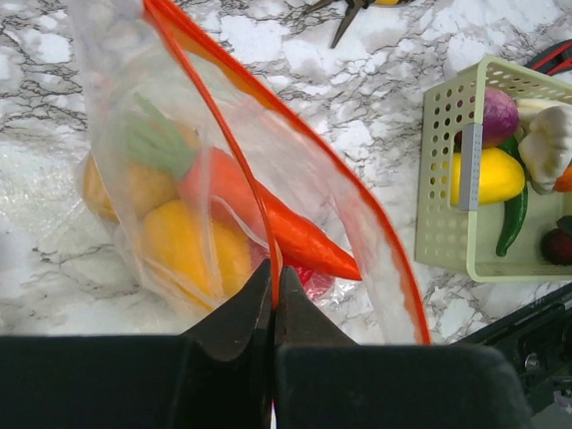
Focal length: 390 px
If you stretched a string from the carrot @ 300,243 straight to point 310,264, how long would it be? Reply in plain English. Roughly 1.8 centimeters in a straight line.
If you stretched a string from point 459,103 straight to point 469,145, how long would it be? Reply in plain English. Roughly 5.0 centimeters in a straight line.
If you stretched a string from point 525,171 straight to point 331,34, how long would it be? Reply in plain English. Roughly 26.7 centimeters in a straight line.
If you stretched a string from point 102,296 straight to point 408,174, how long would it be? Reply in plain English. Roughly 32.1 centimeters in a straight line.
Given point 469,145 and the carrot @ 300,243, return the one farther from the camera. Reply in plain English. Point 469,145 lies farther out.
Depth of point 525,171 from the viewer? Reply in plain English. Estimated at 44.0 centimeters.
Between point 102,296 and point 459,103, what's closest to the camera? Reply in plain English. That would be point 102,296.
